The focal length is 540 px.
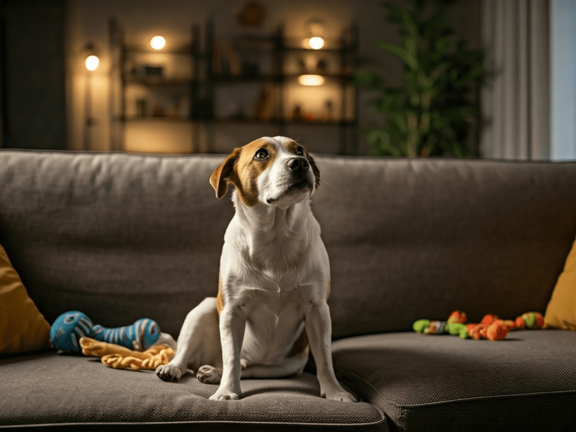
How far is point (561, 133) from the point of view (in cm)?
345

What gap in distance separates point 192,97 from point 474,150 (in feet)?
9.36

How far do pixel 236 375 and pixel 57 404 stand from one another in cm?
37

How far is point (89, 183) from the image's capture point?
1.76m

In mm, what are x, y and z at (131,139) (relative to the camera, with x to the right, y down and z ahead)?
(-1622, -796, 5614)

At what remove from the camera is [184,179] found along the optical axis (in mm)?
1792

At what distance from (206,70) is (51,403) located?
16.1 feet

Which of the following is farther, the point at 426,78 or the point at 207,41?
the point at 207,41

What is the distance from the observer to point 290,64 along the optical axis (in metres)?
5.69

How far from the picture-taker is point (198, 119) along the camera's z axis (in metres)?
5.53

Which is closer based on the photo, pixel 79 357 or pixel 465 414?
pixel 465 414

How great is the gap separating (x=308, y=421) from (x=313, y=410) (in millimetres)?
28

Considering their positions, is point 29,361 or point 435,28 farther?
point 435,28

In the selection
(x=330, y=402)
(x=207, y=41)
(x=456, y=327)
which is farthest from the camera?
(x=207, y=41)

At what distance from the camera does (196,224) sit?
5.72 ft

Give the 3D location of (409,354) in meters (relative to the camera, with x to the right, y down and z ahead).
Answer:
(0.32, 0.36, 1.41)

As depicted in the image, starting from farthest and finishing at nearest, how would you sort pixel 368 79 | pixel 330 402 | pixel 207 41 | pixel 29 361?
pixel 207 41 → pixel 368 79 → pixel 29 361 → pixel 330 402

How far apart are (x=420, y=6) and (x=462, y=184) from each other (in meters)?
2.78

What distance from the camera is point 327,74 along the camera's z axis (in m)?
5.42

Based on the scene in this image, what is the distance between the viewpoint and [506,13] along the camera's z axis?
4024 mm

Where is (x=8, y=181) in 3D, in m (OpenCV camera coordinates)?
(-0.88, -0.11, 1.72)

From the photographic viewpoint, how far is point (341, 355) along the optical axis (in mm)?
1520

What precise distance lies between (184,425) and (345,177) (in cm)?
104
